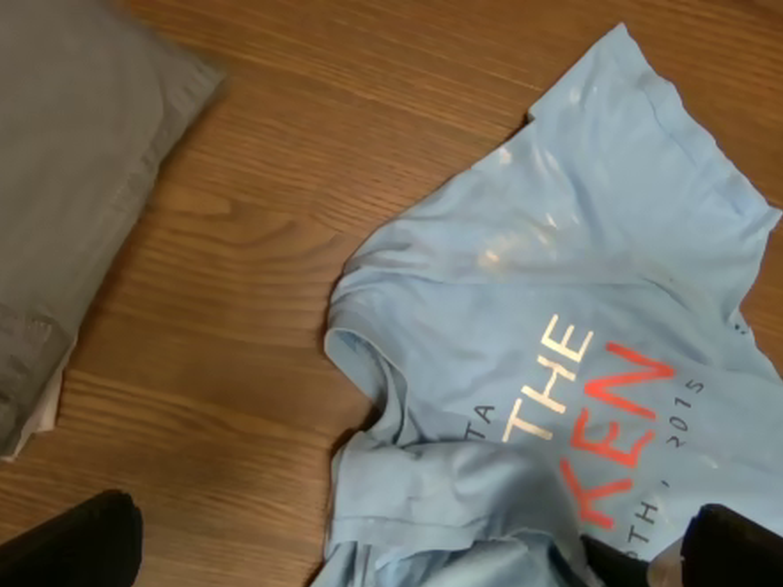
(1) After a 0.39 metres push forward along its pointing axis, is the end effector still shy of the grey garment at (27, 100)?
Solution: Nope.
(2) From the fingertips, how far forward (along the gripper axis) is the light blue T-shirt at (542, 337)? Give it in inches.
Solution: About 10.7 inches.
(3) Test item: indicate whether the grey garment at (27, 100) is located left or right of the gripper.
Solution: Left.
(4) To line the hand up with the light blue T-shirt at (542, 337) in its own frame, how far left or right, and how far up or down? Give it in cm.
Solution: Right 8.4 centimetres, down 10.8 centimetres.
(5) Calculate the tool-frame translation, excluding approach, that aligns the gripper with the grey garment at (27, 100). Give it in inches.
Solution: Left 7.1 inches, up 1.9 inches.
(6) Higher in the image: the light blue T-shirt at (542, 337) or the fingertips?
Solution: The light blue T-shirt at (542, 337).
